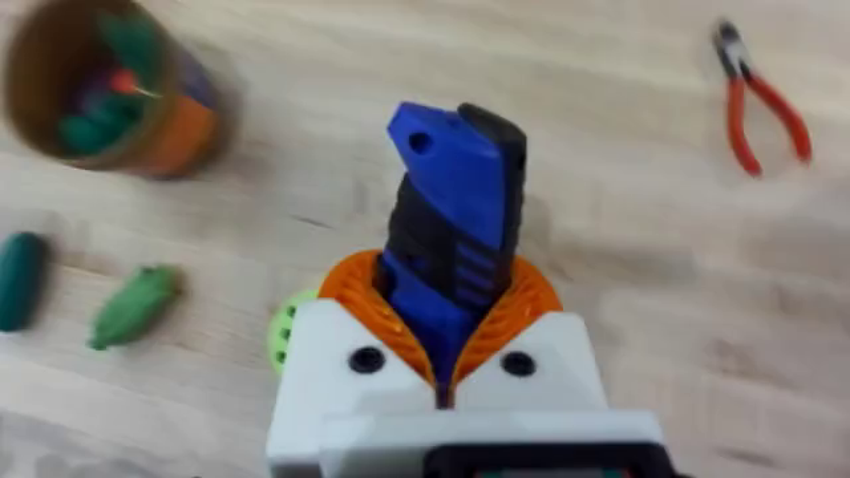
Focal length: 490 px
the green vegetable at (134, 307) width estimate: 1.5 inches.
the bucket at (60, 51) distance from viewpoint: 15.9 inches.
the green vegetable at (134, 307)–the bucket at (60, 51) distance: 8.8 inches.
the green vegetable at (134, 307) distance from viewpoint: 16.3 inches.
